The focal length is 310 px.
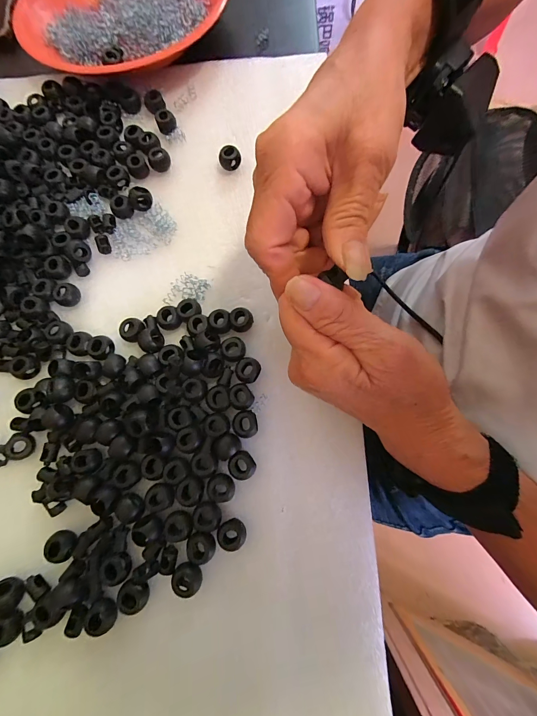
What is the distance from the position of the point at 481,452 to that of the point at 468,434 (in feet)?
0.040

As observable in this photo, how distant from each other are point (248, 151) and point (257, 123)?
0.028 metres

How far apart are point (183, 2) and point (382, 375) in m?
0.407

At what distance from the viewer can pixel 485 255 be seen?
24.6cm

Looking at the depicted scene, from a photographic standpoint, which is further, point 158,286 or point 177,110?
point 177,110

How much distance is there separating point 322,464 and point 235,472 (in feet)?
0.195

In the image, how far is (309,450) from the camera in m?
0.211

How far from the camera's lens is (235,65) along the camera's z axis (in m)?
0.279

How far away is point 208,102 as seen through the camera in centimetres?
27.2

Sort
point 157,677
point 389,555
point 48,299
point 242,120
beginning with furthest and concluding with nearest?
point 389,555 > point 242,120 > point 48,299 > point 157,677

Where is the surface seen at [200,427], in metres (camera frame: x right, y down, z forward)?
(-0.045, 0.046, 0.203)

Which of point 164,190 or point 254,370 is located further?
point 164,190

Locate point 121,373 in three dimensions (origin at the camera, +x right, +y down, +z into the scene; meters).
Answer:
(-0.102, 0.010, 0.212)

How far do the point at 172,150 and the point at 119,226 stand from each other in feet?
0.275

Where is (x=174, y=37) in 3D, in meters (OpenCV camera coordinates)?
(-0.085, -0.288, 0.272)

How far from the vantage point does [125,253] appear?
0.240 meters

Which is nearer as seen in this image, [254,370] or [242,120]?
[254,370]

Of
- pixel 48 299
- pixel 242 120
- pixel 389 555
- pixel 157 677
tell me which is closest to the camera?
pixel 157 677

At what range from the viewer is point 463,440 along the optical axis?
0.162 m

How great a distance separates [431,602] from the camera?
85.8 cm

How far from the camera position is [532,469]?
7.24 inches

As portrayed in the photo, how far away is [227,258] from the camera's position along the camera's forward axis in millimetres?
240

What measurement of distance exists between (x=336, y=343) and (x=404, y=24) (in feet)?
0.509
